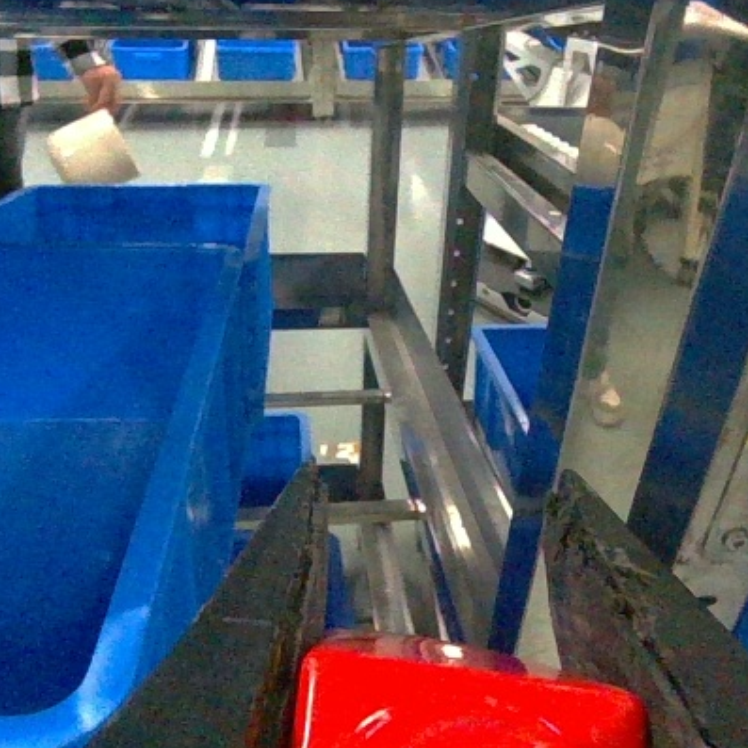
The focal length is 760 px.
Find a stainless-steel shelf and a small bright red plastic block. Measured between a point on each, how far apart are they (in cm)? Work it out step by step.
Stainless-steel shelf: pixel (402, 360), depth ≈ 88.7 cm
Small bright red plastic block: pixel (468, 703), depth ≈ 6.7 cm
Offset in the image plane ≈ 3.7 cm
Depth offset = 88.7 - 6.7 = 82.0 cm
Total distance = √(offset in the image plane² + depth offset²) = √(3.7² + 82.0²) = 82.1 cm
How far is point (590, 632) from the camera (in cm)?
8.0
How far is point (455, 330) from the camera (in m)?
1.084
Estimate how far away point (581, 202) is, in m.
0.257
